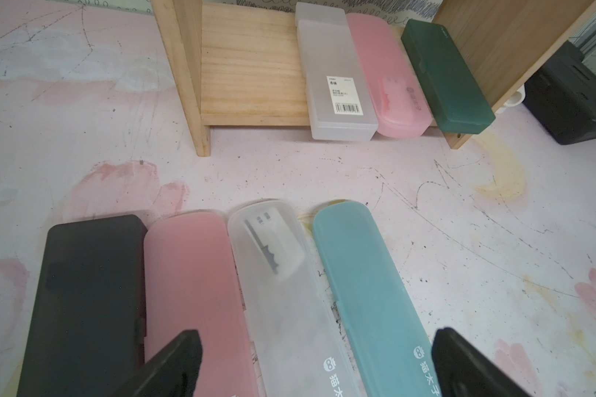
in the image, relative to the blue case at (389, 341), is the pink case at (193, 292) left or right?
left

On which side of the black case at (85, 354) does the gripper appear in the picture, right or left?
right

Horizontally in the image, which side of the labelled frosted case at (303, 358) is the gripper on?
right

